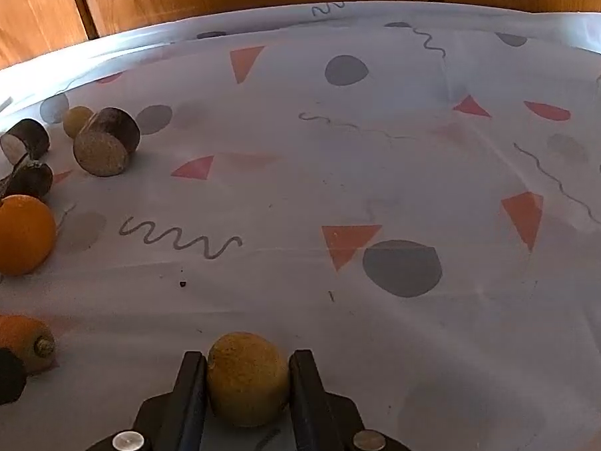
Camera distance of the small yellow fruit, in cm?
10.4

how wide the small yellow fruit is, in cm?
2.2

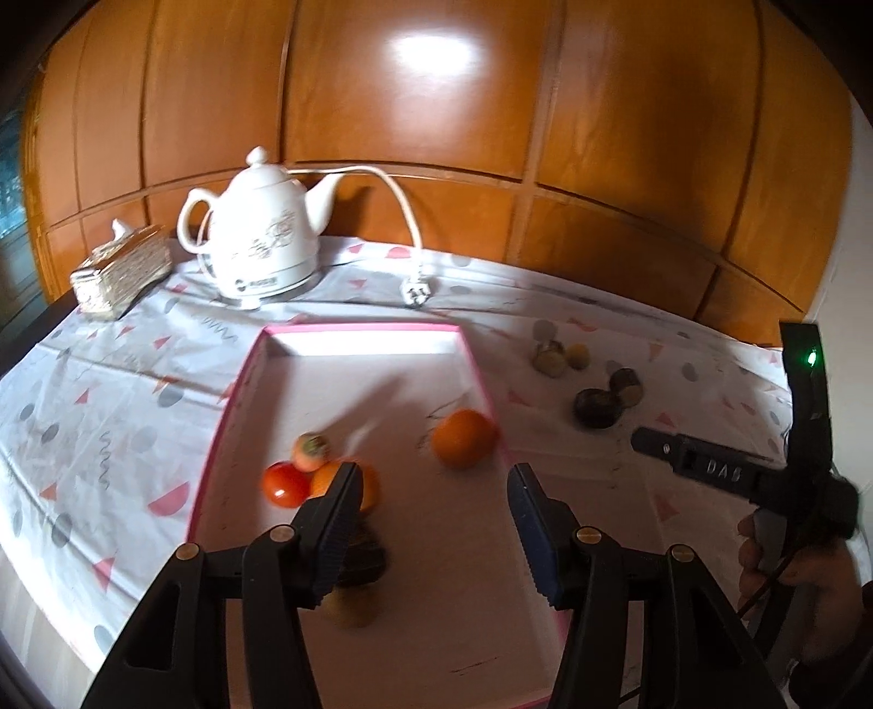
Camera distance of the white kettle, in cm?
31.8

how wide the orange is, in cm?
4.5

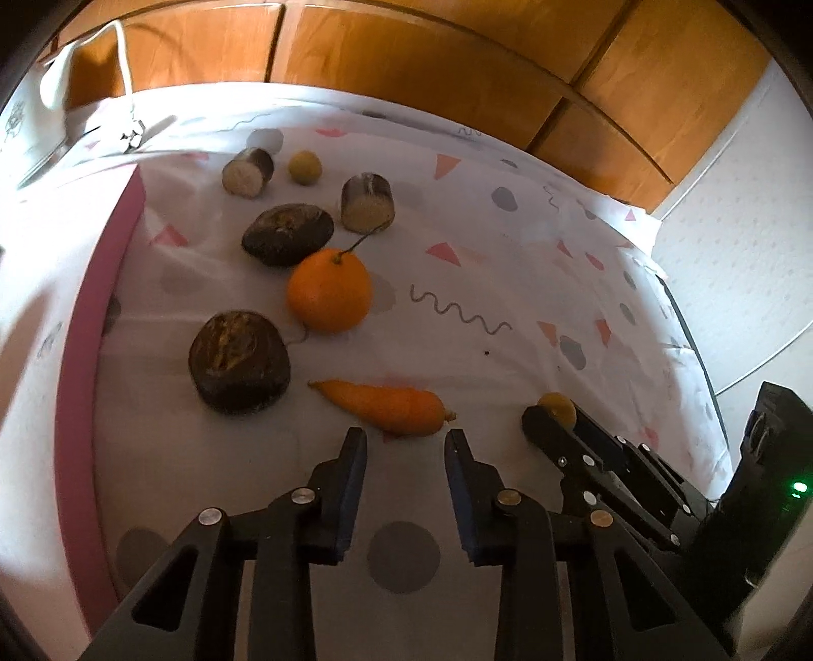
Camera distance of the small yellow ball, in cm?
19.3

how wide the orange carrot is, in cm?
1.9

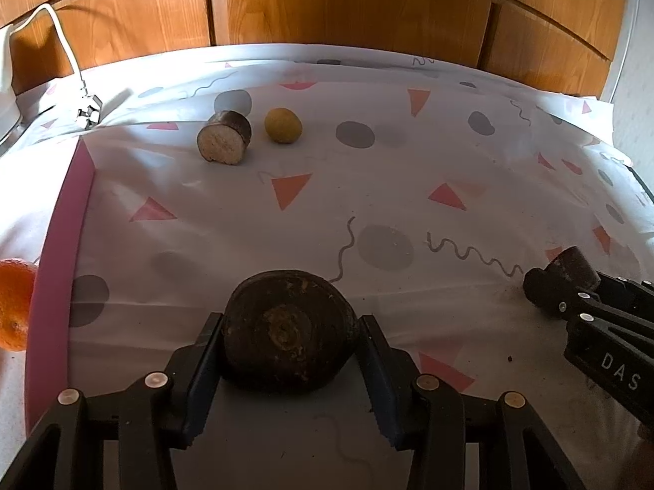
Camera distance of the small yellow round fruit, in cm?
20.8

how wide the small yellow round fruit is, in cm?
2.7

